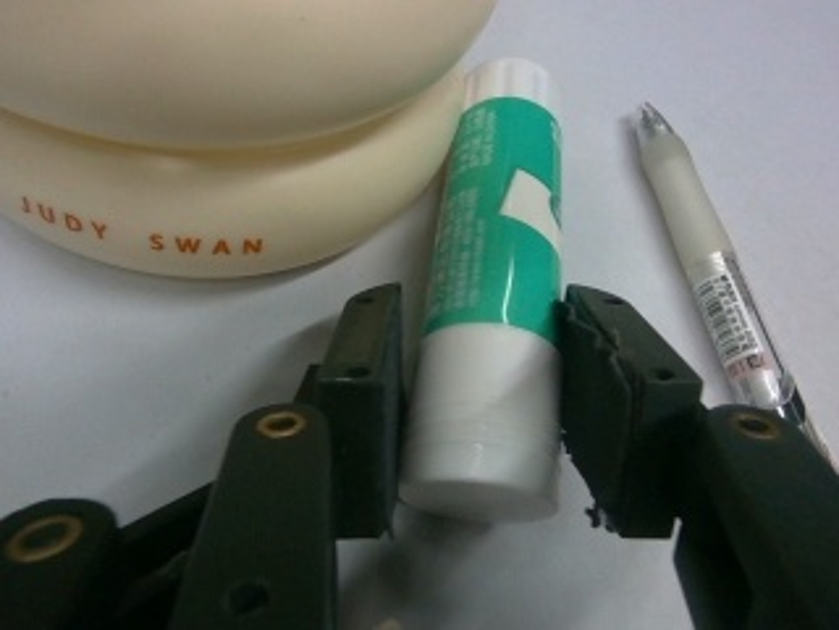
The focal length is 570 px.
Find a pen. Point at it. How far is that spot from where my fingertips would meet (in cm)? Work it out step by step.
Where the fingertips would meet: pixel (478, 353), depth ≈ 11.4 cm
Pen: pixel (759, 379), depth ≈ 11.8 cm
Forward = object depth − fingertip depth = 11.8 − 11.4 = 0.4 cm
Right of the fingertips ≈ 5.9 cm
Down from the fingertips ≈ 0.6 cm
Distance = √(forward² + right² + down²) = √(0.4² + 5.9² + 0.6²) = 5.9 cm
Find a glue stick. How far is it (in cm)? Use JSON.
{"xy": [481, 444], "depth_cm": 7.6}
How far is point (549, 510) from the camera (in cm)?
8.1
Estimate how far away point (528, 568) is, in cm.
9.8
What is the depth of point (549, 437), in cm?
8.0
